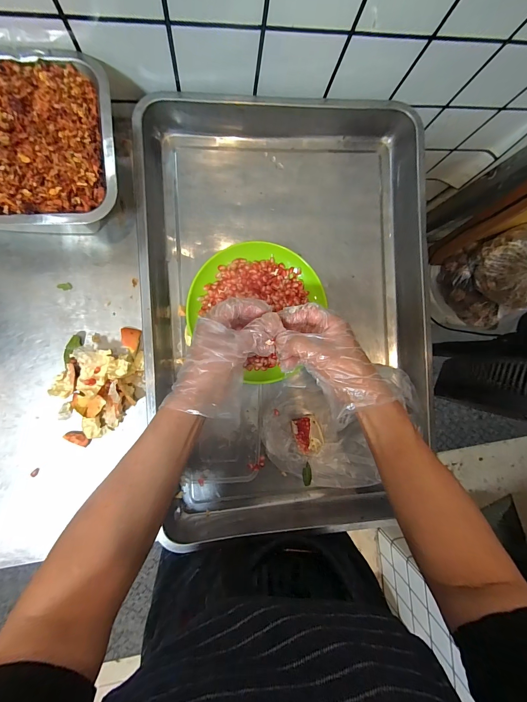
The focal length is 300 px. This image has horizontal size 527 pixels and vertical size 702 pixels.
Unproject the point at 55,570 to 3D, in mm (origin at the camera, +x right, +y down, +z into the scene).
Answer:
(-157, 167, 226)

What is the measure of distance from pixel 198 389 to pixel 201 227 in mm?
250

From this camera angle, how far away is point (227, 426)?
1.426ft

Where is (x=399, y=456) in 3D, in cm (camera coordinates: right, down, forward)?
(13.8, 10.7, 30.3)

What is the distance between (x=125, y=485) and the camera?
26.0 cm

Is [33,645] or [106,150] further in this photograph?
[106,150]

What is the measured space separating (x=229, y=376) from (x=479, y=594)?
0.945 ft

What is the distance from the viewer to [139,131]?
374 millimetres

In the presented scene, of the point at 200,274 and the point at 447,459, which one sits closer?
the point at 200,274

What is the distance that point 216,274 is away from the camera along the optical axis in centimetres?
41.8

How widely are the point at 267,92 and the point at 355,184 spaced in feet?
0.566

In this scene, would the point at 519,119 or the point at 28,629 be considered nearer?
the point at 28,629

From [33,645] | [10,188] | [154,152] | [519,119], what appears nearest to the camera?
[33,645]

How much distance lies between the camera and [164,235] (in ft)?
1.358

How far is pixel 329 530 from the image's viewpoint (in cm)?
41.2

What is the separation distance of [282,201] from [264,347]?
0.781 ft

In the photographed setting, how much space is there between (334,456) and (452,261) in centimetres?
76.0

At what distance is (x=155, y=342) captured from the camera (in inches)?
16.05

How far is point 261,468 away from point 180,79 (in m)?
0.522

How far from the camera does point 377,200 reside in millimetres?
452

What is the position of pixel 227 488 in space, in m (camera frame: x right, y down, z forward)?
(-0.053, 0.202, 0.439)

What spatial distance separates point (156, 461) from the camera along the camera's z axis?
0.277 metres

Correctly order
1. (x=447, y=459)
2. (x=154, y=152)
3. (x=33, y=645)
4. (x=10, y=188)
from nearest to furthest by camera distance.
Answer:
(x=33, y=645) < (x=10, y=188) < (x=154, y=152) < (x=447, y=459)
